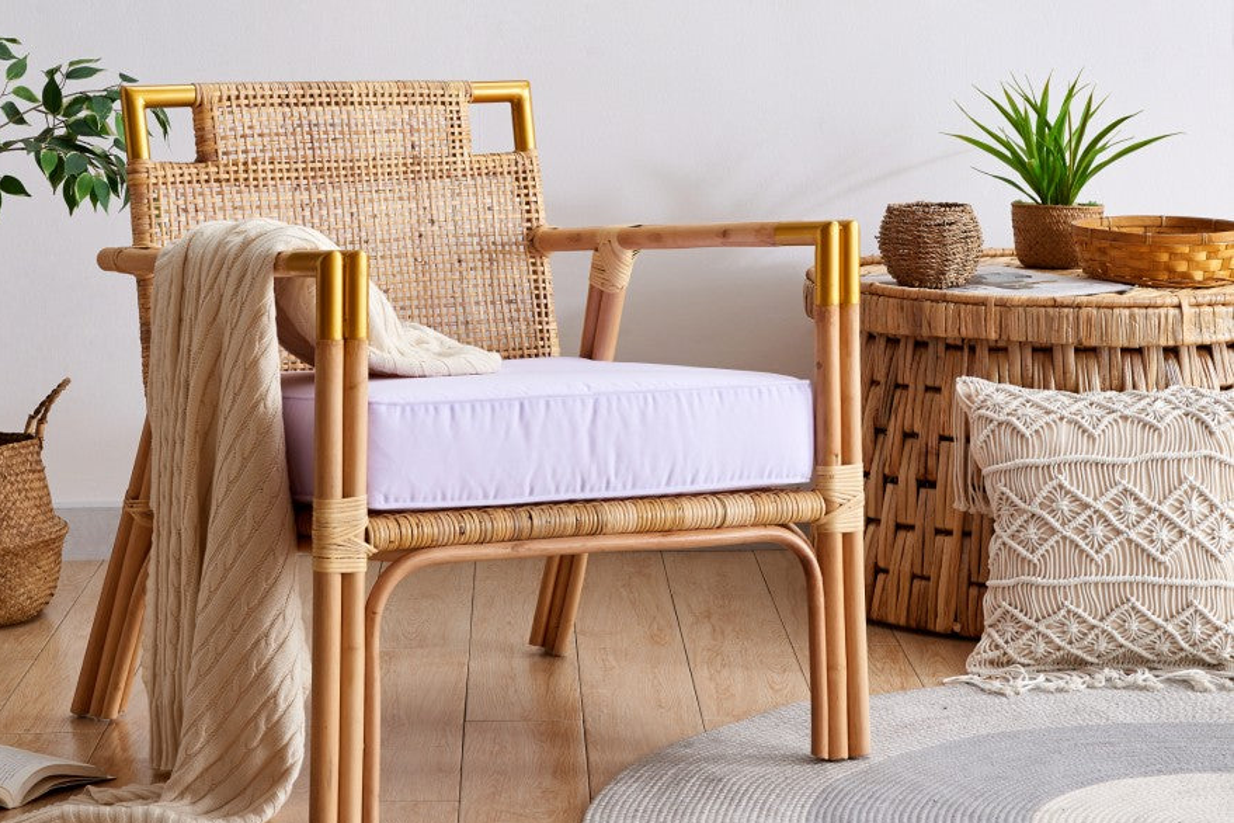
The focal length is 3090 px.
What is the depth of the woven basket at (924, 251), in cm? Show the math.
Endpoints: (878, 245), (983, 245)
Actual size ~ 15.8 cm
Size in pixels = 983 - 878 = 105 px
Depth = focal length * actual size / size in pixels = 3090 * 15.8 / 105 = 465.0 cm
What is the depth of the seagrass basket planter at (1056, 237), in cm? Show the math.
Endpoints: (1011, 213), (1103, 213)
Actual size ~ 14.7 cm
Size in pixels = 1103 - 1011 = 92 px
Depth = focal length * actual size / size in pixels = 3090 * 14.7 / 92 = 493.7 cm
